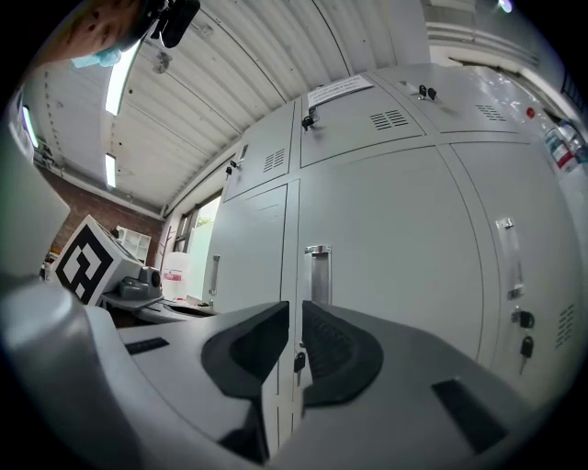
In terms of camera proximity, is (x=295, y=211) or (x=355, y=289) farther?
(x=295, y=211)

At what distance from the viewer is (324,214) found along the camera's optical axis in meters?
0.222

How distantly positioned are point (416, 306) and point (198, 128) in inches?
94.36

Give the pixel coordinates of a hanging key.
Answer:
[299, 363]

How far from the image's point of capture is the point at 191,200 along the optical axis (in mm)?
2539

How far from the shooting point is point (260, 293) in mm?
240

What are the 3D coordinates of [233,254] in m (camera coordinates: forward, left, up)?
(0.311, 0.146, -0.050)

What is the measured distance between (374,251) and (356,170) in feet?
0.464

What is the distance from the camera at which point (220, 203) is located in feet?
1.437

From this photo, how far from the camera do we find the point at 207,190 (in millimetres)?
2249

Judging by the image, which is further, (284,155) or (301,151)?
(284,155)

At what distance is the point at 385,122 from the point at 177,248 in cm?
409.3

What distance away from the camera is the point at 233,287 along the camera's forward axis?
0.280 meters

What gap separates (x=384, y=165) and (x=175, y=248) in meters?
4.207

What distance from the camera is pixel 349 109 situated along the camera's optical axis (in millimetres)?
267

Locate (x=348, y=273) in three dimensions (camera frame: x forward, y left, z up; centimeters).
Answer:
(17.7, -7.2, -5.4)

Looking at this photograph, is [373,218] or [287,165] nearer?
[373,218]

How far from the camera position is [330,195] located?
227 mm
